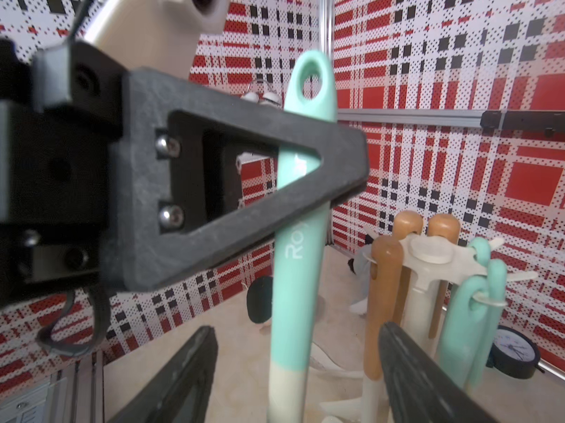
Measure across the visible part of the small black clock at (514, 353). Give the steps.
Physical size ≈ 9.1 cm
Opposite edges: (507, 374), (522, 333)
Size in pixels = √((522 − 507)² + (374 − 333)²) = 44 px
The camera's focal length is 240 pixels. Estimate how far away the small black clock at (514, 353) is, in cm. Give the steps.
Distance = focal length × physical size / size in pixels = 240 × 9.1 / 44 = 49.6 cm
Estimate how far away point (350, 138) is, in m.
0.083
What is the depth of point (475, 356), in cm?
14.7
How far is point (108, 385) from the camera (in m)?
0.498
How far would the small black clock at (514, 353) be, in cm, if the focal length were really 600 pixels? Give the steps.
Distance = focal length × physical size / size in pixels = 600 × 9.1 / 44 = 124.1 cm
